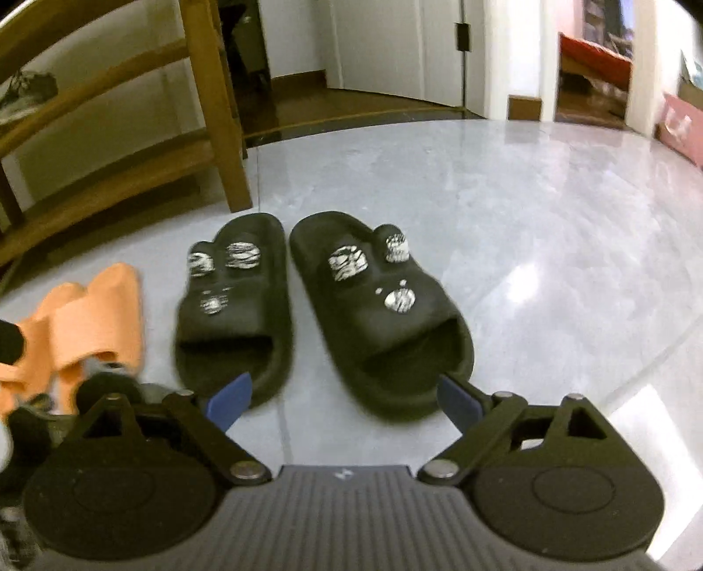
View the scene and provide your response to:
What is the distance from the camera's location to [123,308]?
11.83 inches

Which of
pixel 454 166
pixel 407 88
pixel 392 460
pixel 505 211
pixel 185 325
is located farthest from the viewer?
pixel 407 88

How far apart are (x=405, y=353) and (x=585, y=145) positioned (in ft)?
2.979

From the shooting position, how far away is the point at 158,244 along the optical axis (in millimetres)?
459

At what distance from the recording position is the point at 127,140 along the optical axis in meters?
0.621

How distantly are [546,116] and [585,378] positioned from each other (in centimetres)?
100.7

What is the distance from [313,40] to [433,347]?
182.0 cm

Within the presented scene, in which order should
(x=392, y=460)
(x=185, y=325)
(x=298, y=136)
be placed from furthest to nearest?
(x=298, y=136) > (x=185, y=325) > (x=392, y=460)

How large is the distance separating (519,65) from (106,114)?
1155 mm

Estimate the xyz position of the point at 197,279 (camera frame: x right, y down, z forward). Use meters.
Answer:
(-0.130, -0.015, 0.263)

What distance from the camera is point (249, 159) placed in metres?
0.680

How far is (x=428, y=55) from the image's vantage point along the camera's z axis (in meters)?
0.864

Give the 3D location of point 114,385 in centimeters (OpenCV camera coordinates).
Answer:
(-14.6, 5.5, 16.1)

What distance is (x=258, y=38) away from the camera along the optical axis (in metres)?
1.310

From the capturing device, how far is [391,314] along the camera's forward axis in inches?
8.71

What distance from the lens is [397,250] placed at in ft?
0.823

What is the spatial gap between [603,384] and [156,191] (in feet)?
2.799

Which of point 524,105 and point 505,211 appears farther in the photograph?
point 524,105

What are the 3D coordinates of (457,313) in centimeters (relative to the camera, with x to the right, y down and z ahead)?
(8.7, 1.4, 25.4)

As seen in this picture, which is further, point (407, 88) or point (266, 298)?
point (407, 88)

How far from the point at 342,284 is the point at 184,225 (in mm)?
380

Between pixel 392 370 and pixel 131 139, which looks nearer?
pixel 392 370

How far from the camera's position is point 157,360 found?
29.3 cm
